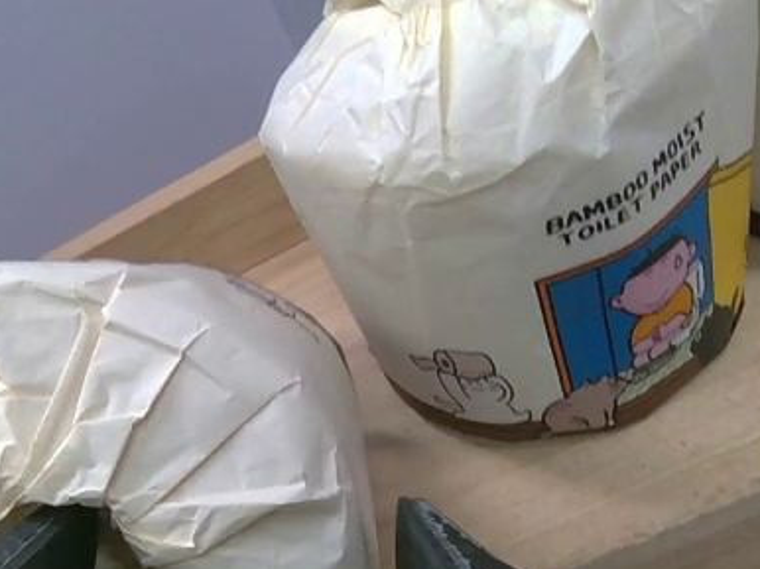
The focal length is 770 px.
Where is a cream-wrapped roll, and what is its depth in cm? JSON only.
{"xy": [506, 130], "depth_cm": 15.1}
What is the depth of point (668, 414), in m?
0.22
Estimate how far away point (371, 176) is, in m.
0.17
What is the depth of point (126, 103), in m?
0.52
